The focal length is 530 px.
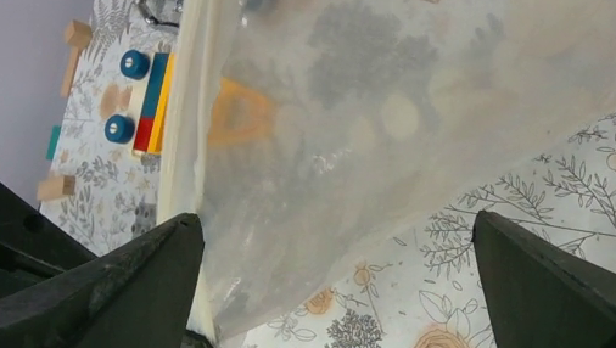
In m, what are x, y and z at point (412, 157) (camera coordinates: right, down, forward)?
(0.065, -0.010, 0.325)

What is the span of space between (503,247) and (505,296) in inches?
0.44

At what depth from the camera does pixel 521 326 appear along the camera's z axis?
0.109 metres

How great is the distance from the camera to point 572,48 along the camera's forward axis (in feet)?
0.946

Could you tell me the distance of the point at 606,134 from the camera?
0.890ft

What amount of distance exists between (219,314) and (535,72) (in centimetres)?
22.3

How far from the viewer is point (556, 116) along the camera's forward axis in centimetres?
29.1

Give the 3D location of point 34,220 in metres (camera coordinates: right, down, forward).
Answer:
(-0.106, 0.018, 0.211)

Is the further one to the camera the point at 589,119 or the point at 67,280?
the point at 589,119

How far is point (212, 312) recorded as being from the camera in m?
0.201

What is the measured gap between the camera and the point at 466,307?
30.9 cm

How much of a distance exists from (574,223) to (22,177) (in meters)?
0.763

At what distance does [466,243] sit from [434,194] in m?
0.038

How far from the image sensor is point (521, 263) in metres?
0.110

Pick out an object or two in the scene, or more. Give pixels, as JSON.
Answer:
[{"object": "bag", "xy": [453, 69]}]

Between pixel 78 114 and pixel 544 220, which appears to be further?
pixel 78 114

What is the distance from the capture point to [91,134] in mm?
668

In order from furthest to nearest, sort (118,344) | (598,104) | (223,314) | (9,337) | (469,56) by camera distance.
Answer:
(469,56)
(598,104)
(223,314)
(118,344)
(9,337)
